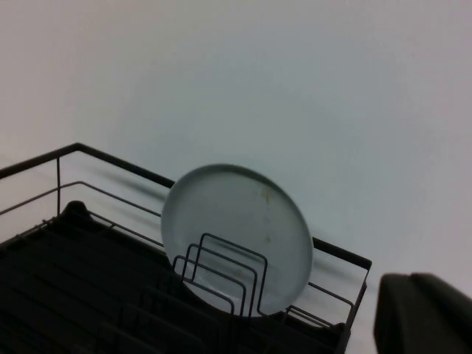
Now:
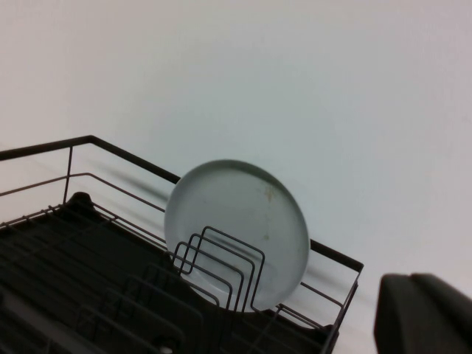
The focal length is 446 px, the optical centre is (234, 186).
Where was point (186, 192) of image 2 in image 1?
[181, 196]
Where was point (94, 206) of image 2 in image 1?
[90, 214]
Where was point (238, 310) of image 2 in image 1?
[244, 315]
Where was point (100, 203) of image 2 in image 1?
[96, 210]
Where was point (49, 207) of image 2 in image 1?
[43, 221]
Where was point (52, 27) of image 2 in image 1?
[27, 30]
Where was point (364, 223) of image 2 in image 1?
[370, 214]
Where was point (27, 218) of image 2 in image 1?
[21, 237]
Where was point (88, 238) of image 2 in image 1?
[85, 252]
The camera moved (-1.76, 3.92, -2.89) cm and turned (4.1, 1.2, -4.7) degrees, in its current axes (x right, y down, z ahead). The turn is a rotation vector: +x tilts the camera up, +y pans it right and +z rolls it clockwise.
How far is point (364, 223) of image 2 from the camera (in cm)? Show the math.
In image 1: (370, 214)
Lens distortion: small
Corrected for the turn = (370, 214) rotated by (-4.1, -1.2, 4.7) degrees = (357, 257)
Parallax in y = 257 - 223 = 34 px
Pixels from centre = 257 - 186 = 71 px
Depth = (focal length · move down - pixels from centre · move ahead) / parallax = (446 · 3.92 - 71 · (-2.89)) / 34 = (1748.32 - (-205.19)) / 34 = 1953.51 / 34 = 57.5 cm
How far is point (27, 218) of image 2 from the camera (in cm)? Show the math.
In image 1: (21, 237)
Lens distortion: small
Corrected for the turn = (21, 237) rotated by (-4.1, -1.2, 4.7) degrees = (2, 252)
Parallax in y = 252 - 218 = 34 px
Pixels from centre = 252 - 186 = 66 px
Depth = (focal length · move down - pixels from centre · move ahead) / parallax = (446 · 3.92 - 66 · (-2.89)) / 34 = (1748.32 - (-190.74)) / 34 = 1939.06 / 34 = 57.0 cm
